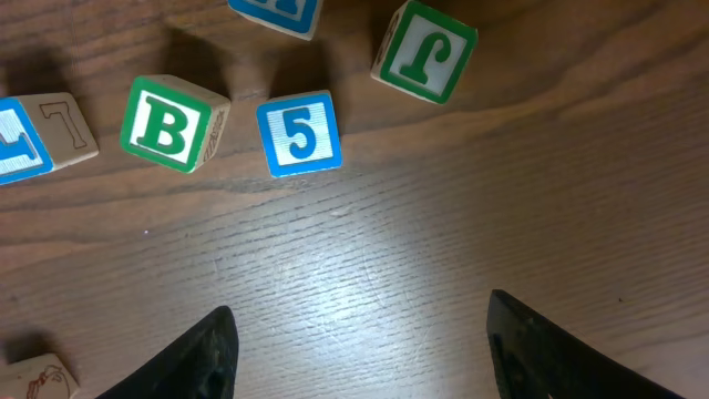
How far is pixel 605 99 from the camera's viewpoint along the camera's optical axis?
6.93 inches

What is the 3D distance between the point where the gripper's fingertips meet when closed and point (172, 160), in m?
0.099

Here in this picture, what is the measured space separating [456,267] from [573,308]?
0.082m

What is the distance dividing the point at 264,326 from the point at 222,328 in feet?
0.428

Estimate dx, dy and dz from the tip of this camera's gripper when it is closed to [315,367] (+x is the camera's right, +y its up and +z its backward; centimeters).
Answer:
(-2.2, -6.9, -12.6)

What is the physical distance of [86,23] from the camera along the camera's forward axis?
0.151m

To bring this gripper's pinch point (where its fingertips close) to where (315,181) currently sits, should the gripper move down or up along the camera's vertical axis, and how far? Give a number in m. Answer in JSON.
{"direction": "up", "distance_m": 0.043}

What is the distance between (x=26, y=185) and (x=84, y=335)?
0.293 feet

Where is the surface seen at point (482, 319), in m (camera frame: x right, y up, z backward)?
(0.079, -0.074, -0.216)

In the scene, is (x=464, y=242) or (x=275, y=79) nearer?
(x=275, y=79)

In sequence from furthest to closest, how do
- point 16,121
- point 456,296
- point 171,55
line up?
1. point 456,296
2. point 171,55
3. point 16,121

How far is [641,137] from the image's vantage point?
0.184 meters

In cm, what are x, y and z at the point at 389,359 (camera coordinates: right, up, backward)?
(2.4, -10.0, -22.2)

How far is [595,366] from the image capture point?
0.192 ft

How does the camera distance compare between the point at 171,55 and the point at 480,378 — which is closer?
the point at 171,55

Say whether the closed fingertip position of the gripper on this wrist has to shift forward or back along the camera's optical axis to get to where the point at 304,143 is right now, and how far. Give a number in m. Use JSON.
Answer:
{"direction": "forward", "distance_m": 0.049}

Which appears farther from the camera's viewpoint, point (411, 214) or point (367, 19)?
point (411, 214)

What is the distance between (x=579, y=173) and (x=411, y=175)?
0.090 metres

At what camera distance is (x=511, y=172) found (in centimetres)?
18.6

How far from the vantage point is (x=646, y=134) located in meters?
0.183

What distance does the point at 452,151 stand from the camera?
0.180m

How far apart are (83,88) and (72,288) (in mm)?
108

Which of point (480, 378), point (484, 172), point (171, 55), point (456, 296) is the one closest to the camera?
point (171, 55)

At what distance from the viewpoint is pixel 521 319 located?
0.076m

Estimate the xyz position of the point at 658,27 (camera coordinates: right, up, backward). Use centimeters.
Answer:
(14.3, 8.0, -16.6)

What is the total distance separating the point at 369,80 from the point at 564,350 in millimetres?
134

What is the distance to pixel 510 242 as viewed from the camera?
199mm
